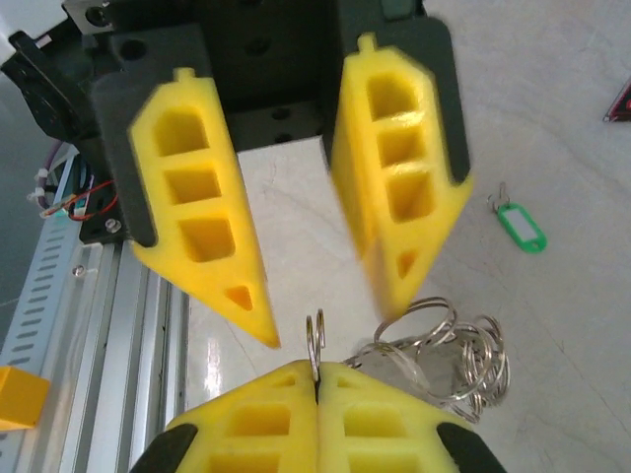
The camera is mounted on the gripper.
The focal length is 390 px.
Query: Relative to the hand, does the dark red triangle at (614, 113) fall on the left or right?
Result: Right, no doubt.
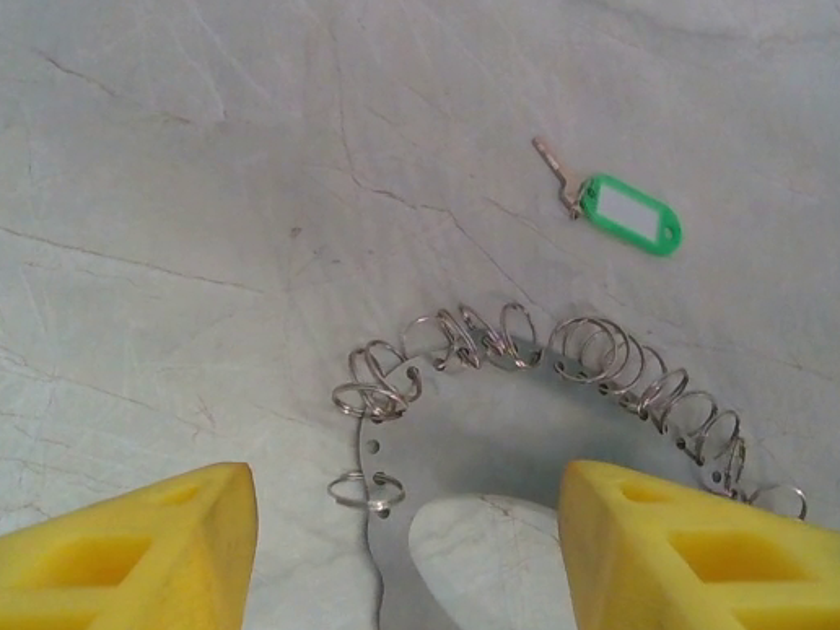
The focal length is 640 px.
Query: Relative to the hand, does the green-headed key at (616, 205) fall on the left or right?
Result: Right, no doubt.
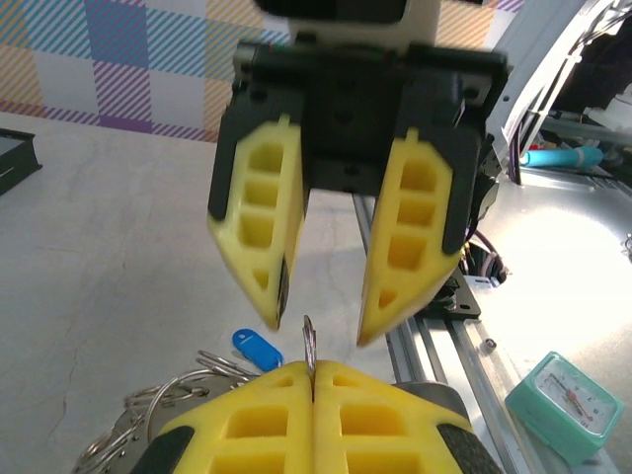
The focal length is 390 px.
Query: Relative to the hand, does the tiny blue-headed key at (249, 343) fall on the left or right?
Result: Left, no doubt.
